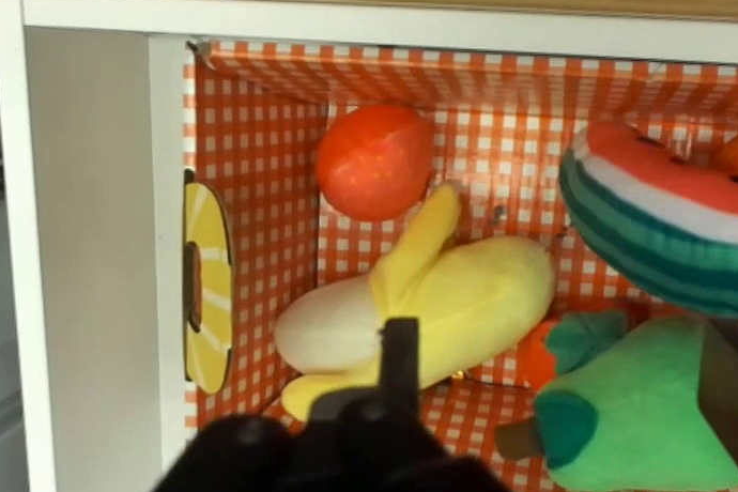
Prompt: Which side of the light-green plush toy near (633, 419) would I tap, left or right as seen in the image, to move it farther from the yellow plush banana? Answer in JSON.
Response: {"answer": "left"}

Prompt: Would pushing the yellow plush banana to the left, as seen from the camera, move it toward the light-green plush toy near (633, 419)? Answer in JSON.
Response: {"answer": "no"}

